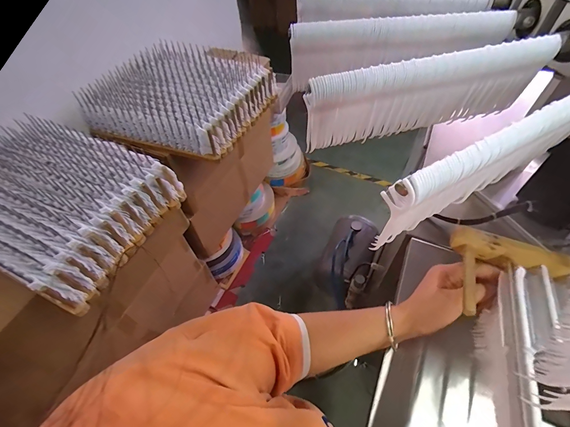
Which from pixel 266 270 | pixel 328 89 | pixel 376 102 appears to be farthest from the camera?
pixel 266 270

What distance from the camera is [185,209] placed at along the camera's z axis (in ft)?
3.50

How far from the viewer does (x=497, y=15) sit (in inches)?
10.55

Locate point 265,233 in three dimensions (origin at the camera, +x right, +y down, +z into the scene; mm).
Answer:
(-111, 119, 1663)

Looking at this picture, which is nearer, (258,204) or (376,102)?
(376,102)

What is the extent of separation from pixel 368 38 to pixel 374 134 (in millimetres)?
96

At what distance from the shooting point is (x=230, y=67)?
955mm

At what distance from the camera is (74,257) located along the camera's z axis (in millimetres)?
554

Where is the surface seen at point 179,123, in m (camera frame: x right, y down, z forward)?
(-0.300, -0.256, 0.819)

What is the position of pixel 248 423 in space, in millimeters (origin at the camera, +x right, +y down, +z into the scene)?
(-28, 164, 224)

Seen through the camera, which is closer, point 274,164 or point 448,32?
point 448,32

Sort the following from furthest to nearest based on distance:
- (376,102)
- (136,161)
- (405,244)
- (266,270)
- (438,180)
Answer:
(266,270) > (136,161) > (405,244) > (376,102) > (438,180)

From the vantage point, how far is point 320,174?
184.4cm

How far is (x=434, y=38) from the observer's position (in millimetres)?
284

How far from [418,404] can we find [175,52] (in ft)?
3.90

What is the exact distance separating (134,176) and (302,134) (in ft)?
3.90

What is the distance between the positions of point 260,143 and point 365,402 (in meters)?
1.19

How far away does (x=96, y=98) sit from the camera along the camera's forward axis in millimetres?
857

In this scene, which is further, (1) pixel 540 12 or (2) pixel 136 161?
(2) pixel 136 161

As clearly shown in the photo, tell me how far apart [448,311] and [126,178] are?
2.150 feet

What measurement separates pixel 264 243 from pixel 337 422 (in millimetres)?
886

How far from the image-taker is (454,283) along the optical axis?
341mm

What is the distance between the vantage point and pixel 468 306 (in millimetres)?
286
